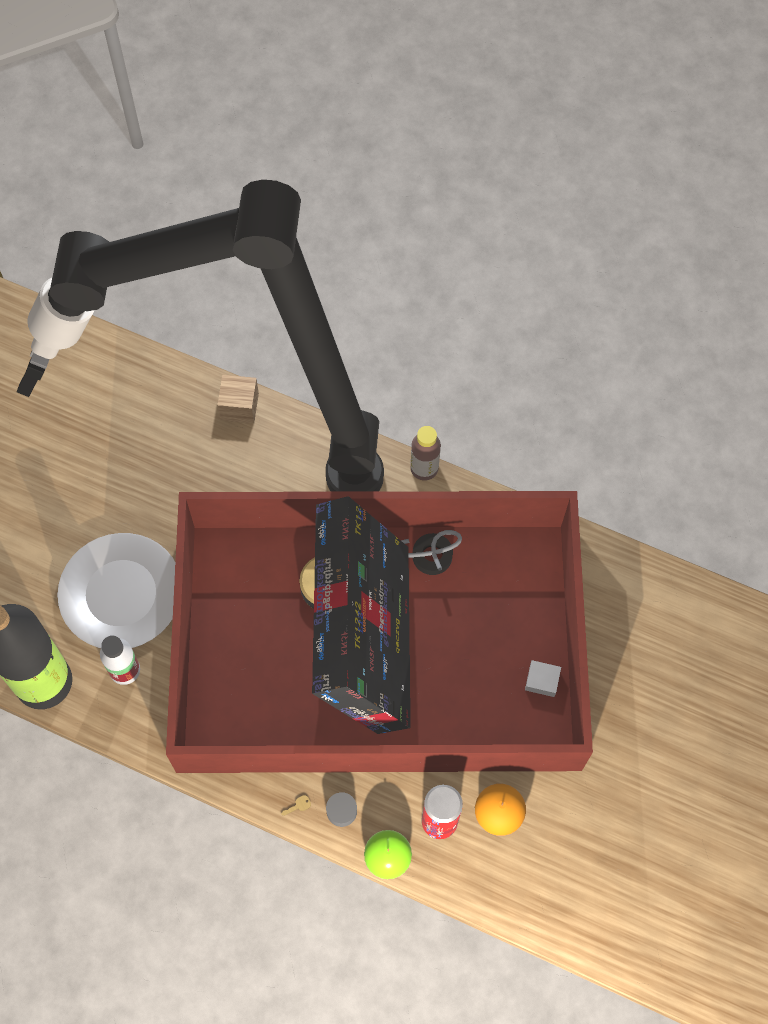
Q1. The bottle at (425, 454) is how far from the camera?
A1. 7.6 feet.

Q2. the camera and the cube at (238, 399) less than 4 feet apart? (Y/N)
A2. N.

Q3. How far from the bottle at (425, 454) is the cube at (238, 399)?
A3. 1.0 feet.

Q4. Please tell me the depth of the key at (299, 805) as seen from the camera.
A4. 7.2 feet.

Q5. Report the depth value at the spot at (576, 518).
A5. 7.4 feet.

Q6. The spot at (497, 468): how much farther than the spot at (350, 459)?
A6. 3.5 feet.

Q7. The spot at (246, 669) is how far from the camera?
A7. 7.5 feet.

